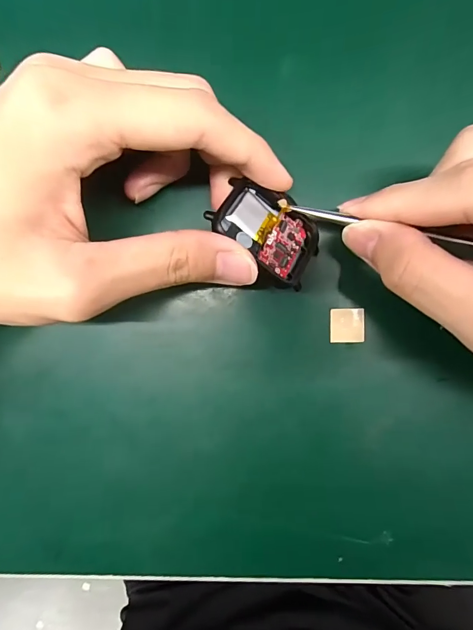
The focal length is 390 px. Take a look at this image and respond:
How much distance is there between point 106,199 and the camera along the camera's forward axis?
163 millimetres

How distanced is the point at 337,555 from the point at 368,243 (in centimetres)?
14.5

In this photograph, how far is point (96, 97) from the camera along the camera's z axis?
0.114m

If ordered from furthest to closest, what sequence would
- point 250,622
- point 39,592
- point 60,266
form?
point 39,592
point 250,622
point 60,266

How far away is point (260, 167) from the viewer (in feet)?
0.496

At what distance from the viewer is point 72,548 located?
0.610 feet

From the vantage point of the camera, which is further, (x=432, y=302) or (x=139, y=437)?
(x=139, y=437)

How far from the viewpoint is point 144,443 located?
0.187 meters

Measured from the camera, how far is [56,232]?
0.129 meters

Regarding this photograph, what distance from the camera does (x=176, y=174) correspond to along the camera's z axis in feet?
0.558

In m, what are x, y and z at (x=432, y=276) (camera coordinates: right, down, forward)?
(0.066, -0.013, 0.130)

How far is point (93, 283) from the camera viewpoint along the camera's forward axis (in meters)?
0.128

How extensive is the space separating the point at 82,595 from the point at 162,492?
108.3 cm

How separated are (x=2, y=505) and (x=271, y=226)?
18.5 centimetres

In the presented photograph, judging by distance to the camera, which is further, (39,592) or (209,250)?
(39,592)

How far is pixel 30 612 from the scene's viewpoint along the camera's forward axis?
95.9 cm

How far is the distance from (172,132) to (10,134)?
4.7 centimetres

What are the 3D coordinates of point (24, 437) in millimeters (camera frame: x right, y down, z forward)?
(-102, 59, 187)

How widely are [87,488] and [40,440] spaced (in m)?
0.033

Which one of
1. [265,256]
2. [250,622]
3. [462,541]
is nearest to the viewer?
[265,256]

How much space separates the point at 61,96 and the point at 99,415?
134 mm

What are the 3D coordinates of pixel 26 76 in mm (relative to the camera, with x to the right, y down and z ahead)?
(-59, -67, 108)

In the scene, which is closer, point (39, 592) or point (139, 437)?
point (139, 437)
